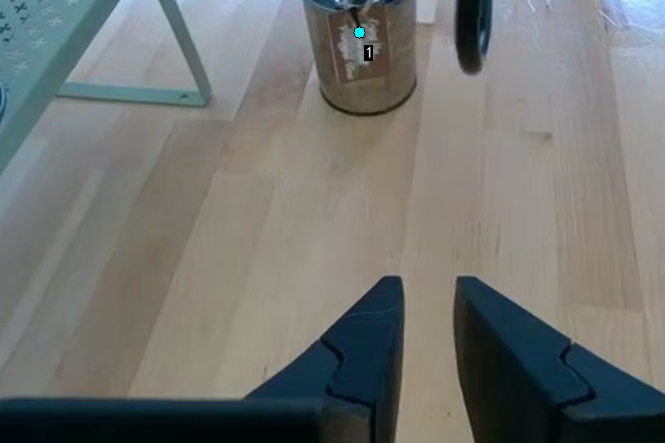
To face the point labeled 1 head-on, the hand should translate 2.2 centimetres to the left and 4.8 centimetres up.
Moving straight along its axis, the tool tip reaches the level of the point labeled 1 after 24.1 centimetres.
